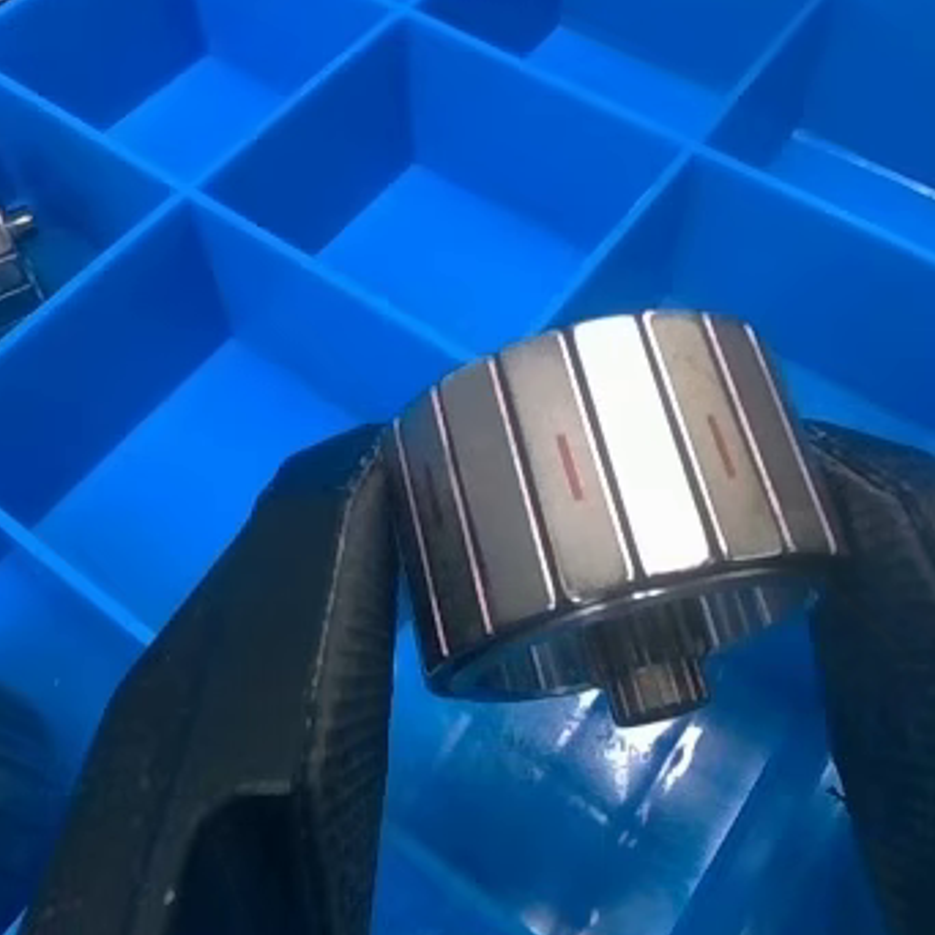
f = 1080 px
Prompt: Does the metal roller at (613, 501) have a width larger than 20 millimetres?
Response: yes

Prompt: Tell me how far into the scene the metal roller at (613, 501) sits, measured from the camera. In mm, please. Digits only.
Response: 81

